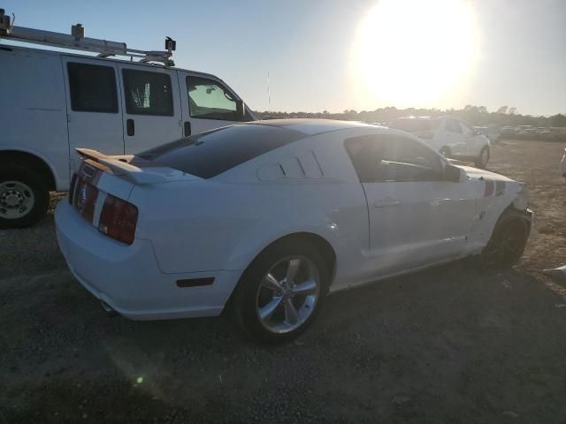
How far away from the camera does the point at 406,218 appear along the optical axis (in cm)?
344

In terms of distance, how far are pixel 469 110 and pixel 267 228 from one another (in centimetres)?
8296

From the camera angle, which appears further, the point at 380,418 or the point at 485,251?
the point at 485,251

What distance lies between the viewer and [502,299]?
3.92 metres

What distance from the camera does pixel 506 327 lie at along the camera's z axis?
3408 millimetres

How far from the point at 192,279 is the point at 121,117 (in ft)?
13.1

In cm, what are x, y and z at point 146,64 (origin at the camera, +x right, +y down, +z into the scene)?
(-188, -204, 605)

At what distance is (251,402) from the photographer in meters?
2.41

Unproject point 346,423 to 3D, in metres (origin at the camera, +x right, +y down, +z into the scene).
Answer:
(0.33, 1.11, 2.30)

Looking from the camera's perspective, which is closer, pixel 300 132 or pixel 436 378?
pixel 436 378

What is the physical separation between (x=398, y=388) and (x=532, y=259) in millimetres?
3257

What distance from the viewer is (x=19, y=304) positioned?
3334 mm

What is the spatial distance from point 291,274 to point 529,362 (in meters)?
1.69

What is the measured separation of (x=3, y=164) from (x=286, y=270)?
395 centimetres

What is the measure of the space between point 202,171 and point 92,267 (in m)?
0.85

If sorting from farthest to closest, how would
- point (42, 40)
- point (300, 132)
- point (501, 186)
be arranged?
1. point (42, 40)
2. point (501, 186)
3. point (300, 132)

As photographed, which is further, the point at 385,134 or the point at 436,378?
the point at 385,134

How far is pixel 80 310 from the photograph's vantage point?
3.28m

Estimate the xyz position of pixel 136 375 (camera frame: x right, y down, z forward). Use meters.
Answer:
(-0.85, 0.96, 2.56)

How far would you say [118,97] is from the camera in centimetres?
574

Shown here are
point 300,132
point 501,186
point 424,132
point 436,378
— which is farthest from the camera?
point 424,132

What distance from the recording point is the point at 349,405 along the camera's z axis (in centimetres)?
243

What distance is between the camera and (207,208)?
2484mm
